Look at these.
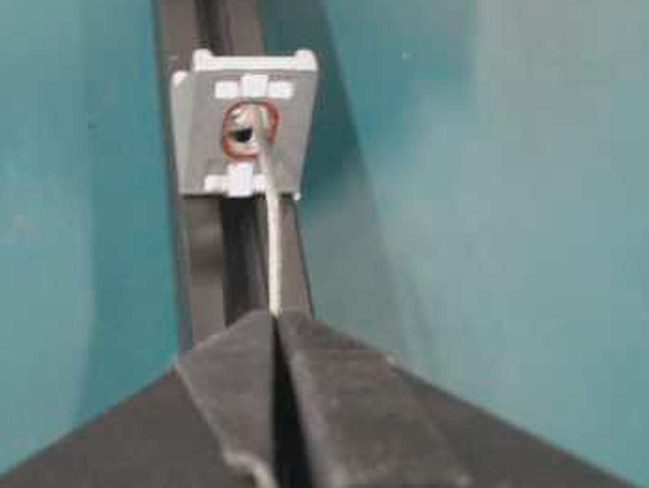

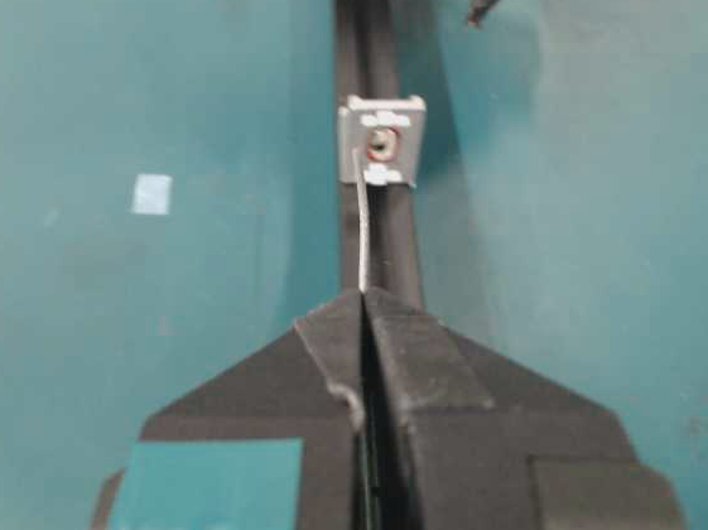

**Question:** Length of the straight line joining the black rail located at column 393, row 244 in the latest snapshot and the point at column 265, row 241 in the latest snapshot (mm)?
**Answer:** 60

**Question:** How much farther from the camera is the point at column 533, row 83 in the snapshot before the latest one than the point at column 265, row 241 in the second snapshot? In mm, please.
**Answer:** 42

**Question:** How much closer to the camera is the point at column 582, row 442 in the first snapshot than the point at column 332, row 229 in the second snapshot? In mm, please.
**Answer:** 36

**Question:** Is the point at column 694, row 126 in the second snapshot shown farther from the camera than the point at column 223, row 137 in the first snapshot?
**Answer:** Yes.

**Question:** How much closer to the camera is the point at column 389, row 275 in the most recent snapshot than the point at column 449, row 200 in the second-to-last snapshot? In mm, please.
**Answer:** 60

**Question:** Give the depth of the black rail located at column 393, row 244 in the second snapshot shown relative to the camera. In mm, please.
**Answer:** 215

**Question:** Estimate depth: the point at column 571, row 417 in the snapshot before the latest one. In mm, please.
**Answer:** 234

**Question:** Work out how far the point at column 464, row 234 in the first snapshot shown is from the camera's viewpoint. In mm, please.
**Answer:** 263

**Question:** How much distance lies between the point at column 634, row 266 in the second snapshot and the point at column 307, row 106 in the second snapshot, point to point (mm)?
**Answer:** 129

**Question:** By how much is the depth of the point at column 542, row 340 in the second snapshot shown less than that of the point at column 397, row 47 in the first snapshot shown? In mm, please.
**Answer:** 59

